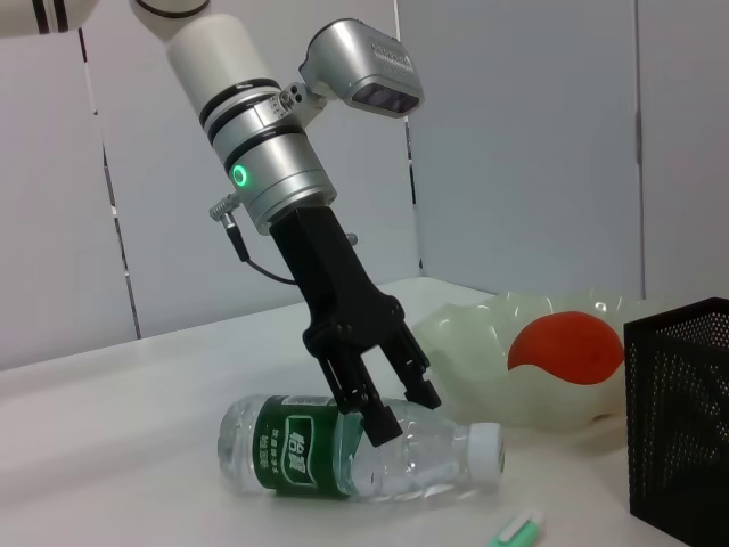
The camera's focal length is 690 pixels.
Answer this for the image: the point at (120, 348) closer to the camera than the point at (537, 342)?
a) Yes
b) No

b)

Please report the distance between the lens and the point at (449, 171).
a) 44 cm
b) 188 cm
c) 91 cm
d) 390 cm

c)

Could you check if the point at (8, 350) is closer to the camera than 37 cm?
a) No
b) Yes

a)

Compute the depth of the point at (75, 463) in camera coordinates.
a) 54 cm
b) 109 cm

a)

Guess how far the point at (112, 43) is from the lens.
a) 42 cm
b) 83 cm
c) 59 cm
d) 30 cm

b)

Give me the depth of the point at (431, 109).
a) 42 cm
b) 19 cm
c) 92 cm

c)

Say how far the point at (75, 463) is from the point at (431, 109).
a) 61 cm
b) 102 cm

a)

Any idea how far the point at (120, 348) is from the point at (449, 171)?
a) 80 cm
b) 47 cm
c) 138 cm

b)

